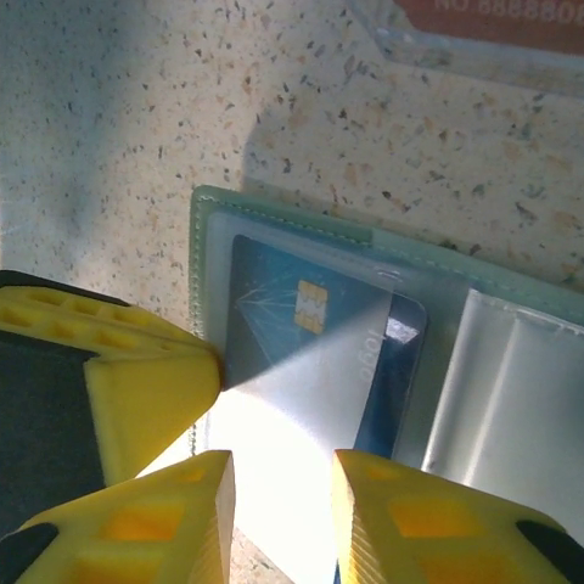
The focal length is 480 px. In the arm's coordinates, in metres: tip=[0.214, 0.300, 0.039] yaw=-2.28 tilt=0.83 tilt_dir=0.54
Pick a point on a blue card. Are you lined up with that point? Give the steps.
Blue card: pixel (304, 323)
Where the gripper would land, going straight down: (347, 437)
Gap right in the image ≈ -0.012 m
Gap up in the image ≈ 0.024 m
Image right, in the arm's axes = (cos(yaw), sin(yaw)) = (cos(-2.28), sin(-2.28)) = (-0.651, -0.759)
Image up, in the arm's axes = (-sin(yaw), cos(yaw)) = (0.759, -0.651)
Move = gap right · image right + gap up · image up = -0.012 · (-0.651, -0.759) + 0.024 · (0.759, -0.651) = (0.026, -0.007) m
Target = tip + move = (0.214, 0.300) + (0.026, -0.007) = (0.240, 0.293) m
Length of the move = √(0.026² + (-0.007)²) = 0.027 m
Lined up (within 0.02 m)? 0.027 ≥ 0.02, so no
